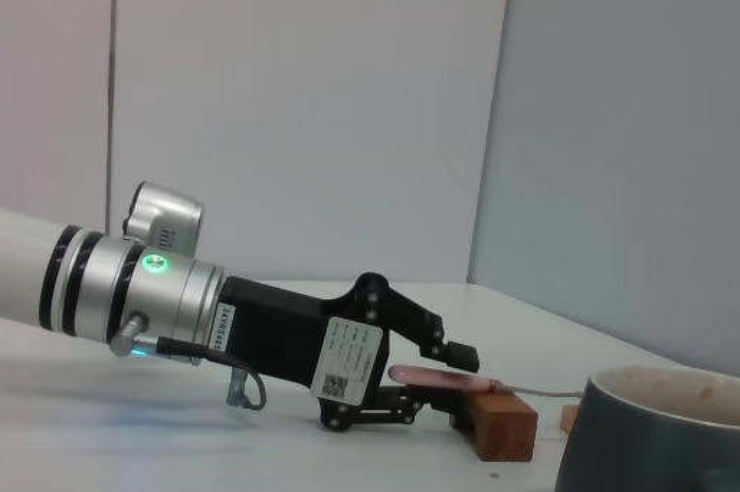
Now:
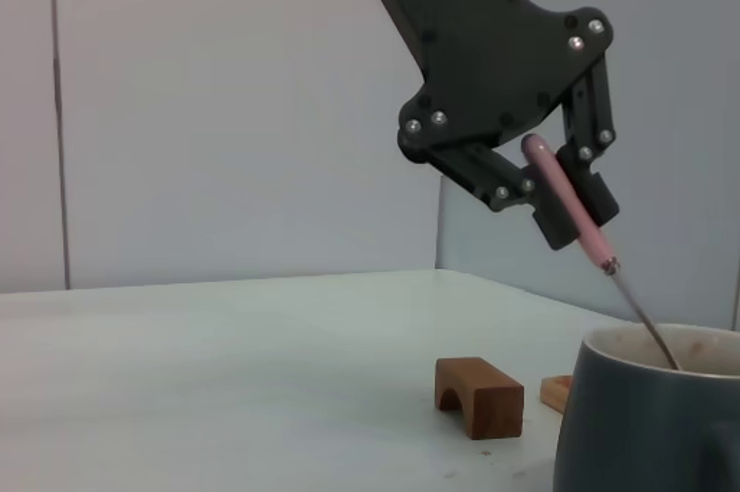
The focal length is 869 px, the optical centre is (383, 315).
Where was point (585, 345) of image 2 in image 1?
[591, 382]
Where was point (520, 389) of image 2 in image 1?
[534, 415]
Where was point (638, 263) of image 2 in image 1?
[668, 296]
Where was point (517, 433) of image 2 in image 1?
[527, 458]
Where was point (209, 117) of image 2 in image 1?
[257, 121]
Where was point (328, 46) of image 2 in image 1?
[379, 59]
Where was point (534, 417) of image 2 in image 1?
[547, 444]
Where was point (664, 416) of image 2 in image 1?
[659, 459]
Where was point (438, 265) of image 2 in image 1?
[469, 279]
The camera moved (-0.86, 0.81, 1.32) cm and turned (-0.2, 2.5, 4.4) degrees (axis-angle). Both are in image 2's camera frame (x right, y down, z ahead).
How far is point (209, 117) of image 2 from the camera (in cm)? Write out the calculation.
In image 1: (257, 121)
Lens distortion: small
Corrected for the turn = (257, 121) rotated by (0.2, -2.5, -4.4) degrees = (203, 128)
Parallax in y = 128 - 117 = 11 px
Pixels from centre = 128 - 315 = -187 px
Depth = (focal length · move down - pixels from centre · move ahead) / parallax = (869 · 0.81 - (-187) · 1.32) / 11 = (703.89 - (-246.84)) / 11 = 950.73 / 11 = 86.4 cm
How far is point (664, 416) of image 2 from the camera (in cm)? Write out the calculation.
In image 1: (659, 459)
Lens distortion: small
Corrected for the turn = (659, 459) rotated by (0.2, -2.5, -4.4) degrees = (628, 434)
Parallax in x = 628 - 664 = -36 px
Pixels from centre = 628 - 383 = 245 px
Depth = (focal length · move right - pixels from centre · move ahead) / parallax = (869 · (-0.86) - 245 · 1.32) / (-36) = (-747.34 - 323.4) / (-36) = -1070.74 / (-36) = 29.7 cm
